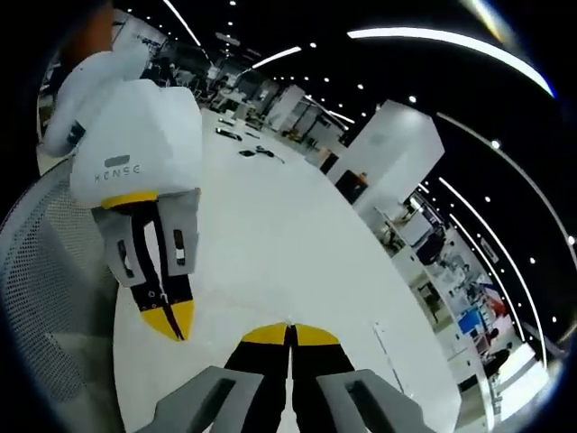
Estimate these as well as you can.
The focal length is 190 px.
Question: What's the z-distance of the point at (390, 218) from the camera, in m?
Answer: Roughly 2.374m

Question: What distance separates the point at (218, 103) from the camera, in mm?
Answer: Roughly 3582mm

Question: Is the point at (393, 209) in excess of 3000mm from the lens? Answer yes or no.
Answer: No

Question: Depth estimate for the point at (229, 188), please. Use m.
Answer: Roughly 0.538m

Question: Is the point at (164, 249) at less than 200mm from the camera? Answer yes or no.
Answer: Yes

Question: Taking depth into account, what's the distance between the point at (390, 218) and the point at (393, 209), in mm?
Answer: Roughly 139mm

